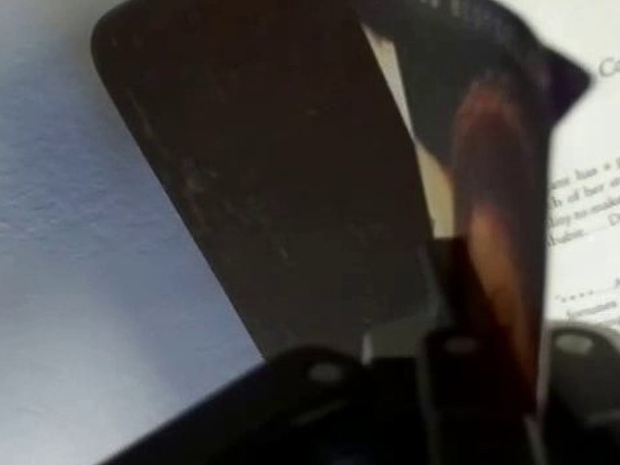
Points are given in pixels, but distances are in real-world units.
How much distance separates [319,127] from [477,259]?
272 mm

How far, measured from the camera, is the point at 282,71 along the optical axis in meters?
0.411

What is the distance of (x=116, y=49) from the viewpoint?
46.6 cm

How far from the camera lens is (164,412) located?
2.640ft

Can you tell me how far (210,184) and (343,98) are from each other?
112 mm

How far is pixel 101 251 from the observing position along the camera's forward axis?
76.9 cm

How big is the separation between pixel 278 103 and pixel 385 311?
115 mm

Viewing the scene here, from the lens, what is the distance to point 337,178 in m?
0.432

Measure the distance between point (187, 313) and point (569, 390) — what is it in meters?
0.723

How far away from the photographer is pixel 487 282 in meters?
0.144

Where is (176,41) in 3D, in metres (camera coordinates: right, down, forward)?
(-0.061, -0.087, 0.438)

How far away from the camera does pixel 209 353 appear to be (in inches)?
33.16

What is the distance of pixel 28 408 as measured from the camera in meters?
0.716

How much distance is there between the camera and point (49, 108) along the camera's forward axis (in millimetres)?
743

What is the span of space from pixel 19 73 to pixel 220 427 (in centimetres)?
66.6

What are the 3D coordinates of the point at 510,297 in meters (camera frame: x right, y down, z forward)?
(0.028, 0.009, 0.137)

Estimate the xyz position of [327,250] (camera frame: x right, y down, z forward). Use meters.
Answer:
(0.008, 0.008, 0.465)
